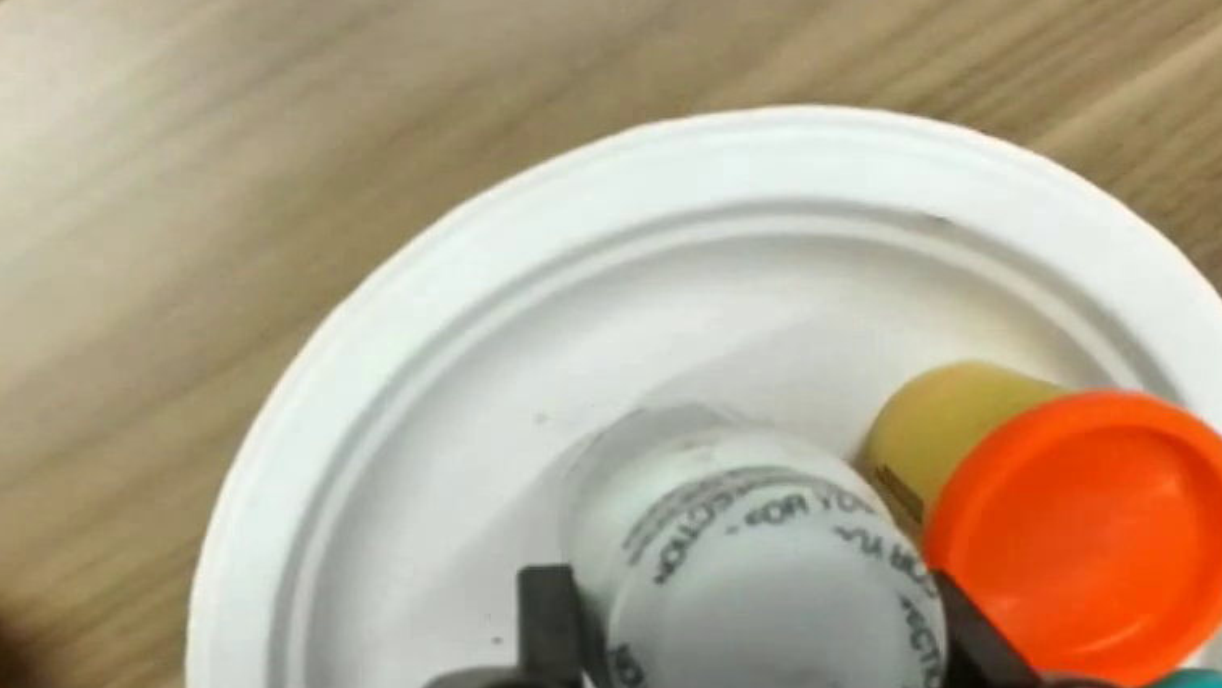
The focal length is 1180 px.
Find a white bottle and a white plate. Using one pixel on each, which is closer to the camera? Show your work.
White bottle: pixel (749, 570), depth ~ 14.1 cm
White plate: pixel (749, 259), depth ~ 21.5 cm
Depths: 14.1 < 21.5
Closer to the camera: white bottle
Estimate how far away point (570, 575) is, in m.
0.159
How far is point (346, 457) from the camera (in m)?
0.217
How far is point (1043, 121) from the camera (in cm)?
22.0
